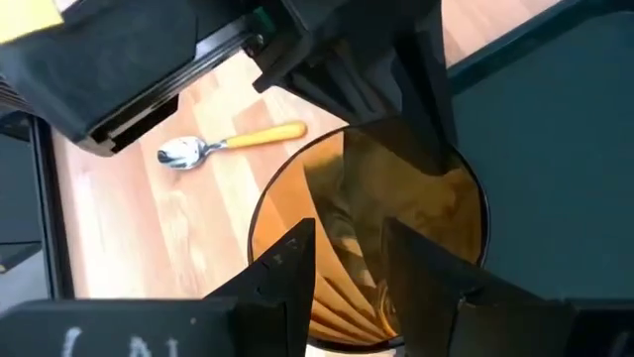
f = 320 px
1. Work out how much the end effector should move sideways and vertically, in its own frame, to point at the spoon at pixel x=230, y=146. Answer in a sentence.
The sideways and vertical offset from the gripper's axis to the spoon at pixel x=230, y=146 is 118 mm to the left and 36 mm down.
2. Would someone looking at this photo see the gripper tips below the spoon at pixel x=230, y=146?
Yes.
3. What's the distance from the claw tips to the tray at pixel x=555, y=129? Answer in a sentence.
Measured from the fingertips, the tray at pixel x=555, y=129 is 264 mm away.
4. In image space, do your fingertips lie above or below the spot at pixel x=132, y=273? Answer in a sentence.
In the image, the fingertips are above the spot at pixel x=132, y=273.
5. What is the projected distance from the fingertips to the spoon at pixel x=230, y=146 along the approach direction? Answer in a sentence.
The remaining forward travel before the fingers are even with the spoon at pixel x=230, y=146 is 278 mm.
